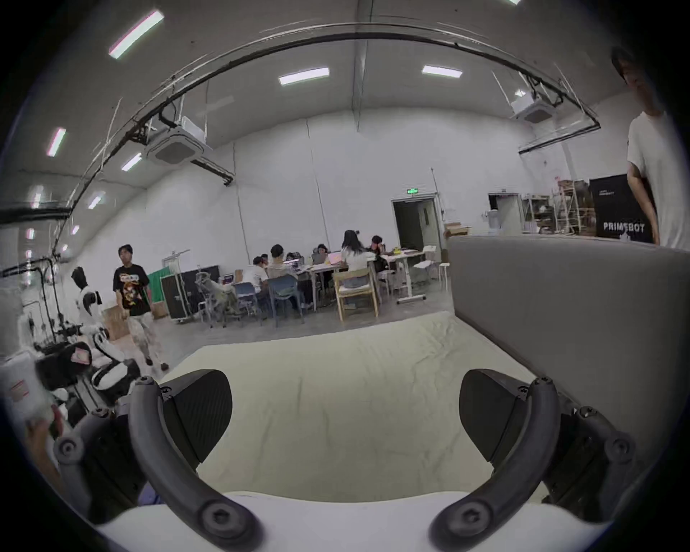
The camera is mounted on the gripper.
- Tell me which of pixel (486, 137) and pixel (409, 434) is more distant from the lens.
- pixel (486, 137)
- Guess how far pixel (378, 138) is from the lens. Answer in meters.
- 5.53 metres
- How long would a straight line from pixel (284, 266) to pixel (486, 137) be (meters)?
- 8.56 metres
- State how much farther from the camera pixel (391, 317) is than pixel (377, 342). Answer in meters.
- 1.60 metres
